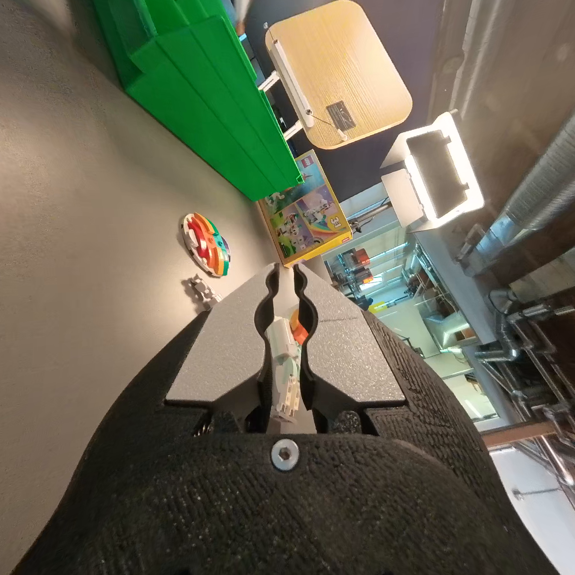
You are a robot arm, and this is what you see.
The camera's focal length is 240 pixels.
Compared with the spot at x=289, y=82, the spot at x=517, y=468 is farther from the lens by four hundred thirty centimetres.
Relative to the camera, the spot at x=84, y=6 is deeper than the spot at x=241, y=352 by thirteen centimetres.
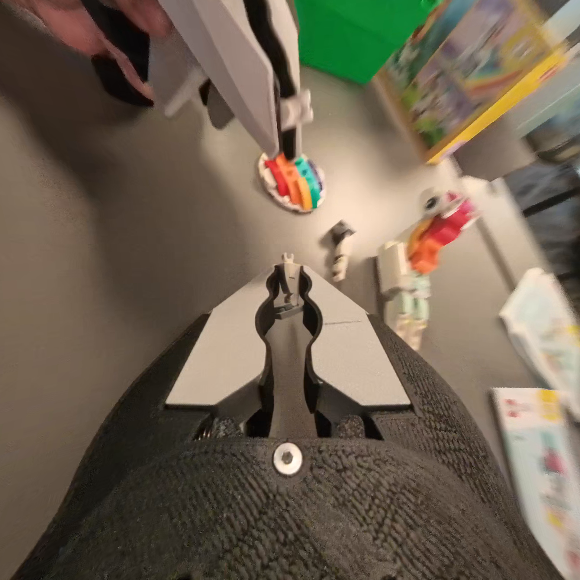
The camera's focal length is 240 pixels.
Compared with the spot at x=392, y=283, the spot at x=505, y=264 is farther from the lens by seventeen centimetres.
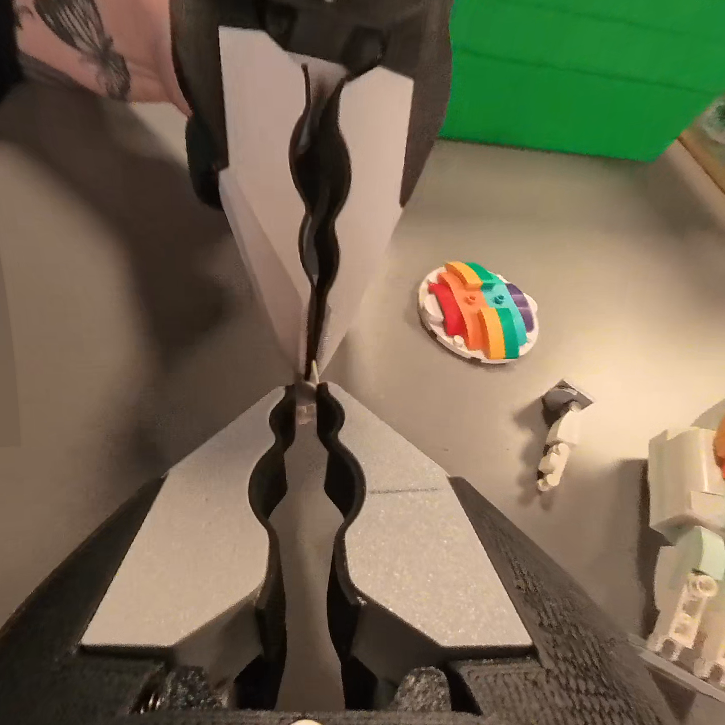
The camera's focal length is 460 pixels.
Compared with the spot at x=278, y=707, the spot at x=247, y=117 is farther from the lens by two centimetres.
